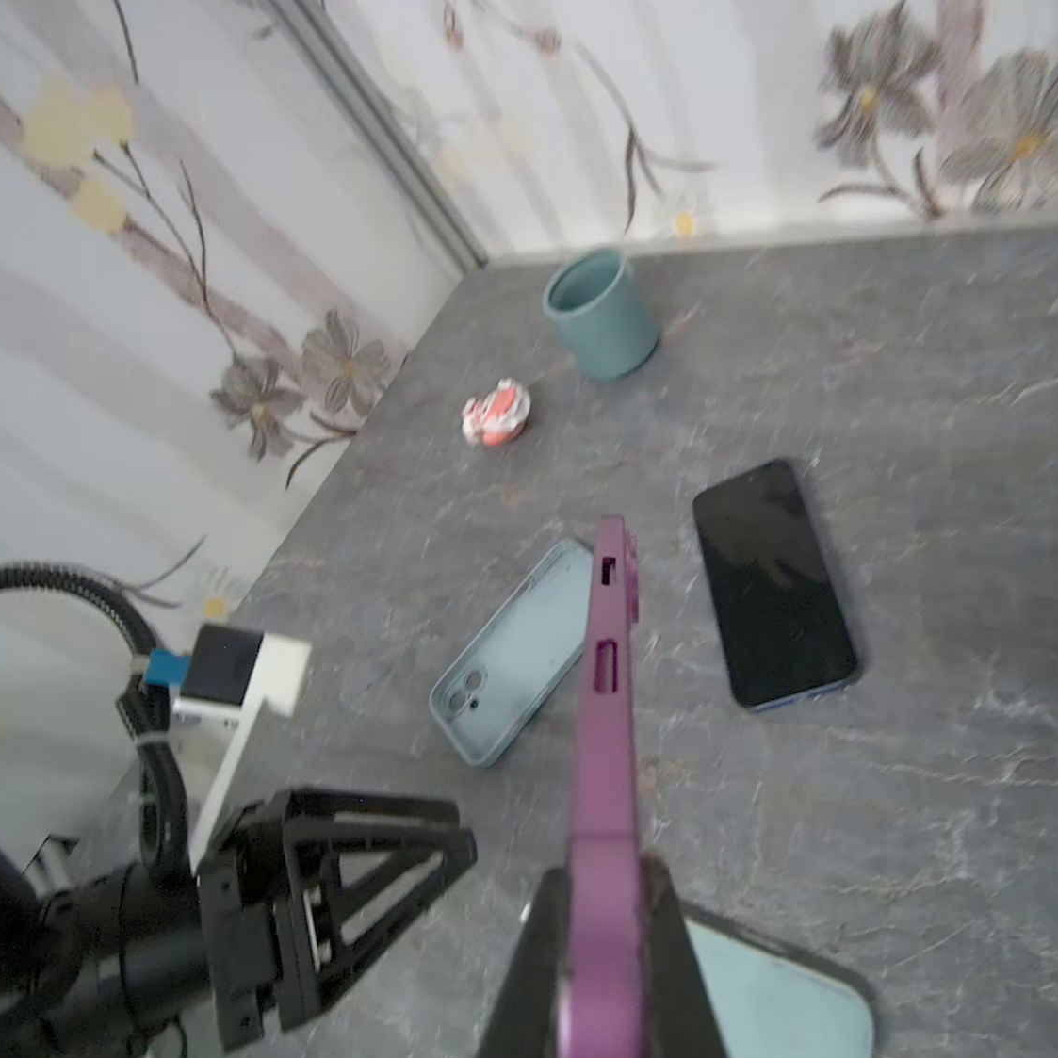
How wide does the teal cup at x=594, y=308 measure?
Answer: About 2.7 inches
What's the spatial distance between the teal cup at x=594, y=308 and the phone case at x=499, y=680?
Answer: About 10.5 inches
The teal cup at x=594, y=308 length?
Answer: About 3.9 inches
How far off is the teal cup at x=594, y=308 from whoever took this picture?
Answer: About 19.1 inches
